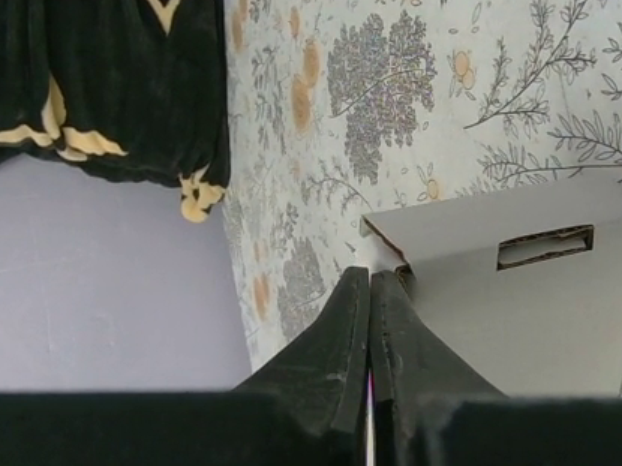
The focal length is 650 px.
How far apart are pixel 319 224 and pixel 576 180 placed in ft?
0.901

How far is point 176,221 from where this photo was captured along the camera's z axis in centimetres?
84.0

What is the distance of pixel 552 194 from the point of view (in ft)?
0.574

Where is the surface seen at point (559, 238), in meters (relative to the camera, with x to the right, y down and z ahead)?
(0.063, 0.002, 0.158)

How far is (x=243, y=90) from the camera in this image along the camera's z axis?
609 mm

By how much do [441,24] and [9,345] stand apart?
676 millimetres

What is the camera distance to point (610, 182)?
0.182 metres

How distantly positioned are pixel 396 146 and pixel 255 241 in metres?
0.351

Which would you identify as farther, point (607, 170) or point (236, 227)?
point (236, 227)

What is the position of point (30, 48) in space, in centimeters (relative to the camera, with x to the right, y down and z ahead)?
(-25.5, -17.0, 61.4)

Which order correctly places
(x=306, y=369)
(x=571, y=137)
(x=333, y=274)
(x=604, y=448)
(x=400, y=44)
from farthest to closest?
(x=333, y=274)
(x=400, y=44)
(x=571, y=137)
(x=306, y=369)
(x=604, y=448)

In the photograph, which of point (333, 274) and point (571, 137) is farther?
point (333, 274)

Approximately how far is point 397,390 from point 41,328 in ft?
2.541

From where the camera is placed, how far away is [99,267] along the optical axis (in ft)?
2.652

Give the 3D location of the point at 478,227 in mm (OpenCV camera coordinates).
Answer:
(42, -2, 157)

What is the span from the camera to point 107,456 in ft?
0.109

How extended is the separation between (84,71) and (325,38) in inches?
13.09

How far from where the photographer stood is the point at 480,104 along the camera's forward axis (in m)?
0.241

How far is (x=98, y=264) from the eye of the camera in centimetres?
80.8

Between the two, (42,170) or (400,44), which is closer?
(400,44)

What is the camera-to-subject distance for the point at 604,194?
17.5 cm

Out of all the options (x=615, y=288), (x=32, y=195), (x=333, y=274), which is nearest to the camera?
(x=615, y=288)
